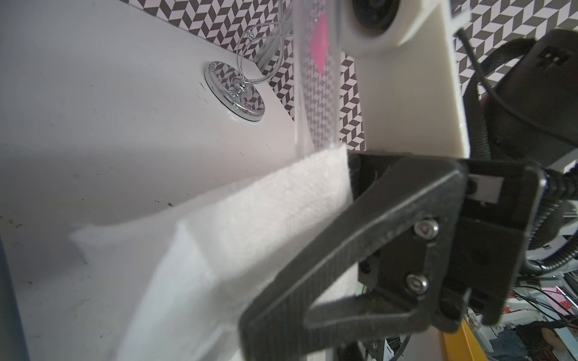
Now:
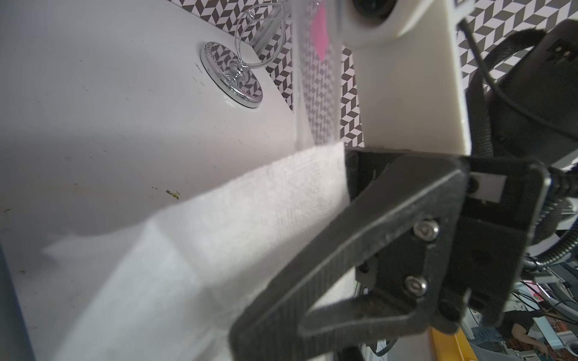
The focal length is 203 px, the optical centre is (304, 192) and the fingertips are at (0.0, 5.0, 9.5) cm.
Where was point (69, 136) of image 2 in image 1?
[75, 154]
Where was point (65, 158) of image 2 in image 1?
[73, 175]
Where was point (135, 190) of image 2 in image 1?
[138, 203]
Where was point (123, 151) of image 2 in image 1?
[126, 167]
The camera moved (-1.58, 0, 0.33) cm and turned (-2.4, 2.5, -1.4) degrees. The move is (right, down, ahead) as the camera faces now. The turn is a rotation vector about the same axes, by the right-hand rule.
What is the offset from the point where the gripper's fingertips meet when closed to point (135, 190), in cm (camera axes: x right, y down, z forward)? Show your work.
In image 1: (138, 203)
Lens distortion: small, but non-square pixels can throw off triangulation
Estimated depth: about 21.2 cm
Right of the camera: about -17.8 cm
Down from the camera: about -0.2 cm
From the fingertips = (right, down, depth) - fingertips = (-17.8, -0.2, 21.2) - (0.0, 5.0, 9.5) = (-17.8, -5.2, 11.7) cm
Between the fingers? no
